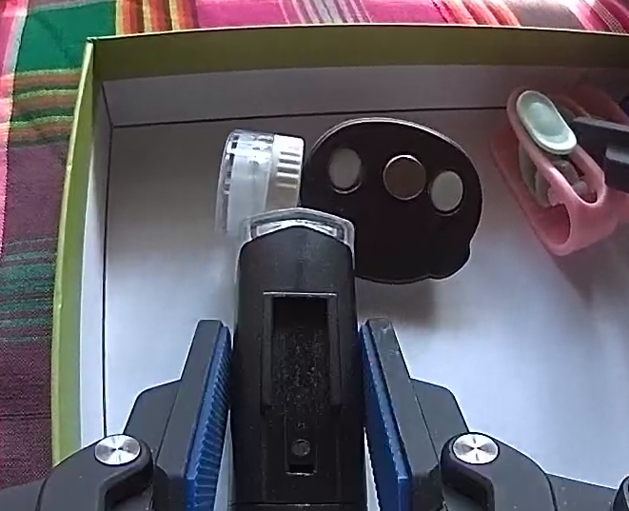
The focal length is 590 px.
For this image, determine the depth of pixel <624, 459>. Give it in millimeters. 135 millimeters.
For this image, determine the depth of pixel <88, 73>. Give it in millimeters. 135 millimeters.
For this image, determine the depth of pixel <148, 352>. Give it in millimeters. 135 millimeters.
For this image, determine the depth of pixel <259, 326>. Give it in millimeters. 115 millimeters.
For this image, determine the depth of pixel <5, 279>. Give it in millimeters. 141 millimeters.
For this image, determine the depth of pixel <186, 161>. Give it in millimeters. 164 millimeters.
